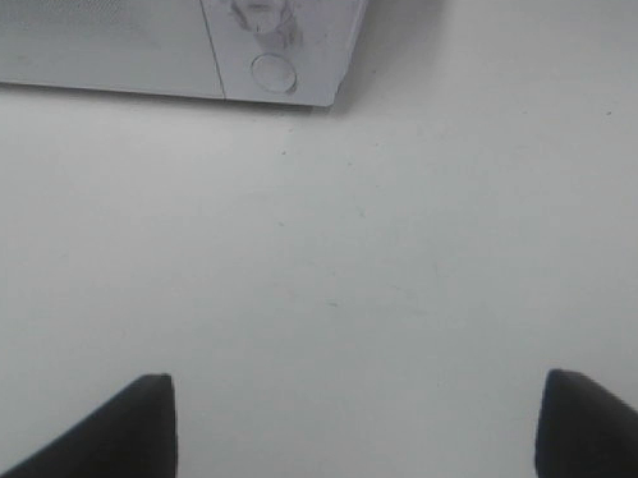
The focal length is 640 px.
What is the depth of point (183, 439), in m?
0.361
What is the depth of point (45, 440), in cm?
36.7
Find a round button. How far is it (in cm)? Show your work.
Position in the image: (272, 72)
Opposite edges: (251, 74), (294, 74)
Apparent size = 294 - 251 = 43 px
Physical size ≈ 3.5 cm
Depth = focal length · physical size / apparent size = 640 · 3.5 / 43 = 52.1 cm
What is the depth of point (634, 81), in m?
0.540
